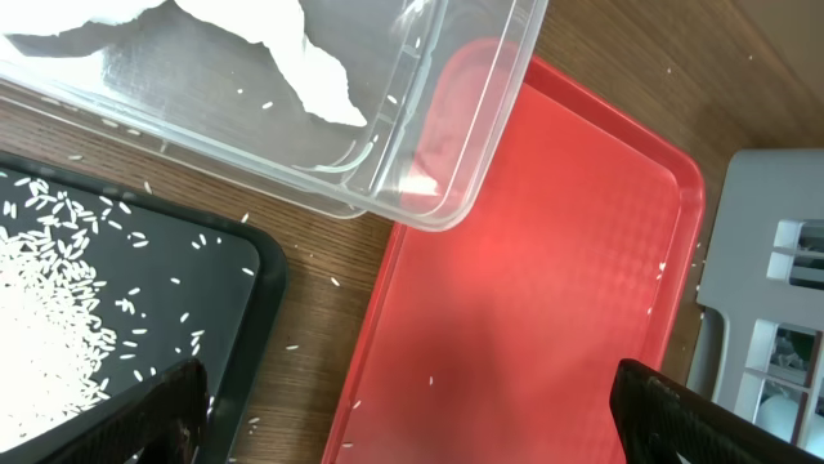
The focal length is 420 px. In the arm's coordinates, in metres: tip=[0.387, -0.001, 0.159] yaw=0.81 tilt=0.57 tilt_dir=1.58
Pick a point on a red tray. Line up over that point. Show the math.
Red tray: pixel (524, 297)
Where the gripper would land: (292, 269)
Error right in the picture ≈ 0.176 m
Error up in the picture ≈ -0.031 m
Picture right, in the arm's axes = (cos(yaw), sin(yaw)) = (cos(0.81), sin(0.81)) = (0.689, 0.724)
Picture up, in the arm's axes = (-sin(yaw), cos(yaw)) = (-0.724, 0.689)
Move = error right × picture right + error up × picture up = 0.176 × (0.689, 0.724) + (-0.031) × (-0.724, 0.689) = (0.144, 0.106) m
Target = tip + move = (0.387, -0.001) + (0.144, 0.106) = (0.531, 0.105) m
Length of the move = √(0.144² + 0.106²) = 0.179 m
Lined up before the move (within 0.02 m)? 0.179 ≥ 0.02, so no
